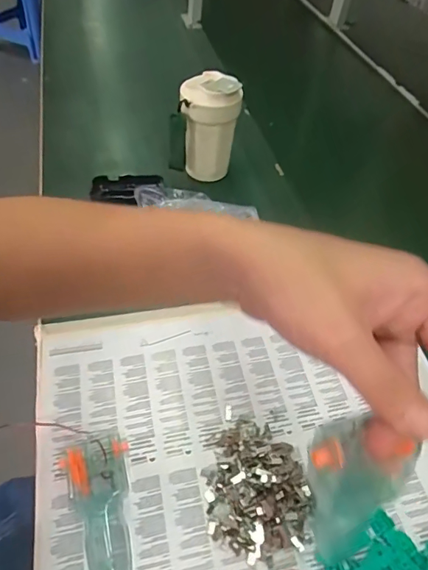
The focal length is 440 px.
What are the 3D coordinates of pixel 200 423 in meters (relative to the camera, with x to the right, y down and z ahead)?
(-0.014, 0.141, 0.466)

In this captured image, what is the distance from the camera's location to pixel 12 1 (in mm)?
2084

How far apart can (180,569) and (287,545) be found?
0.307 ft

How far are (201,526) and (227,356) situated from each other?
0.173m

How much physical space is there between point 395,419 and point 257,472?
248 millimetres

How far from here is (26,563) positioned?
45.0cm

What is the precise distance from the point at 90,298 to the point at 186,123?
418 mm

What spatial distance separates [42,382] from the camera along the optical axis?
0.478 meters

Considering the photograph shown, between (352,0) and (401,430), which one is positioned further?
(352,0)

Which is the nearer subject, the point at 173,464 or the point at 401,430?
the point at 401,430

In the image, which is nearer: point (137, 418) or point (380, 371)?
point (380, 371)

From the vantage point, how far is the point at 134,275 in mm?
279

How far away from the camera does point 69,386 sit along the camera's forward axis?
18.90 inches

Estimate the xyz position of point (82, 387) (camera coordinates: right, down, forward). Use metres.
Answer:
(-0.140, 0.108, 0.481)

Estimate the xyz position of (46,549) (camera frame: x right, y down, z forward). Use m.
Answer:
(-0.140, 0.221, 0.388)

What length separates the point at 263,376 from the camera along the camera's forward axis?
503mm

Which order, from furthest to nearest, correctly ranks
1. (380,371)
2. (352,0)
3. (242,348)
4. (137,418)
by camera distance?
(352,0)
(242,348)
(137,418)
(380,371)

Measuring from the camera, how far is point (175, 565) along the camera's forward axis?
388 mm

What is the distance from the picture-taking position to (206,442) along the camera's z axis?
17.83 inches

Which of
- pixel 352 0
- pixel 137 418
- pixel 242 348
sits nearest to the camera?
pixel 137 418

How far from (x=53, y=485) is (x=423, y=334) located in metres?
0.359

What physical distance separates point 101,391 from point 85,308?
0.644 ft

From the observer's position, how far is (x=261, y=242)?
223mm
